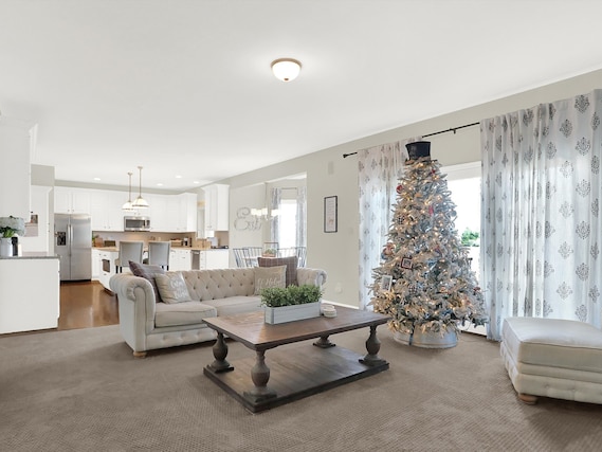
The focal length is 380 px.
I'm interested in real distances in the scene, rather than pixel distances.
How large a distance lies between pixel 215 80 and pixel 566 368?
374 cm

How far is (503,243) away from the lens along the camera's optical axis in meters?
4.21

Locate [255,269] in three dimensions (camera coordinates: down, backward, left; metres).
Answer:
(0.58, -5.02, 0.61)

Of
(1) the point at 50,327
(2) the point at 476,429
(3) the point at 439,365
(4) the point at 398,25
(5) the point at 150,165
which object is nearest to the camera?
(2) the point at 476,429

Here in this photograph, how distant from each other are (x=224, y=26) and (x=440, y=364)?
11.0 feet

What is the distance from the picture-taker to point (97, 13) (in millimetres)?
2580

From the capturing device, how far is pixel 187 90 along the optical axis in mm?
3972

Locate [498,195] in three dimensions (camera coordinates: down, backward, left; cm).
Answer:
(-34, -424, -217)

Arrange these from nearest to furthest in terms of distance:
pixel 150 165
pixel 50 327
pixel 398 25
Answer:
1. pixel 398 25
2. pixel 50 327
3. pixel 150 165

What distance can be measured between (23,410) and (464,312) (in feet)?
12.5

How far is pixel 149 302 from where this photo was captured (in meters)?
3.64

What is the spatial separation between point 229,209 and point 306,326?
7.04m

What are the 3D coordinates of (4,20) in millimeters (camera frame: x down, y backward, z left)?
(-1478, -2642, 2135)

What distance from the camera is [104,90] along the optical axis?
3.91m

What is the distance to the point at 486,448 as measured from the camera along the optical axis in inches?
83.7

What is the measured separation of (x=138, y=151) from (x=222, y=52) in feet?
13.7

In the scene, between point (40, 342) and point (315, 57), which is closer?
point (315, 57)

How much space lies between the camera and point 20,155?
14.7 feet

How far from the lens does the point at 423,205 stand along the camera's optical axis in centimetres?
413

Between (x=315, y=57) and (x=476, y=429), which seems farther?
(x=315, y=57)

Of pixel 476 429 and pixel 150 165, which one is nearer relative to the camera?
pixel 476 429

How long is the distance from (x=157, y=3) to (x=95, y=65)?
4.06 ft

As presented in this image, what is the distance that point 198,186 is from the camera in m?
11.0
